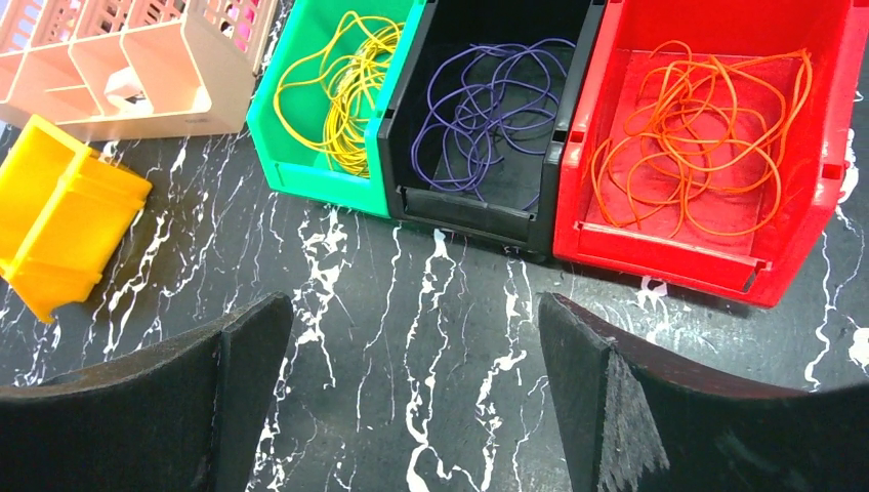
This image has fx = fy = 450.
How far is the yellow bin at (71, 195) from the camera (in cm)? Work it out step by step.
True span ≈ 14.6 cm
Edges: (11, 287), (93, 151)
Span in pixels = √((93 − 11)² + (287 − 151)²) = 159 px
Depth = focal length × true span / span in pixels = 450 × 14.6 / 159 = 41.3 cm
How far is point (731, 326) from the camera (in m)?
0.26
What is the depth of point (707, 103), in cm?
29.2
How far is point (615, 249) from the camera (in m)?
0.26
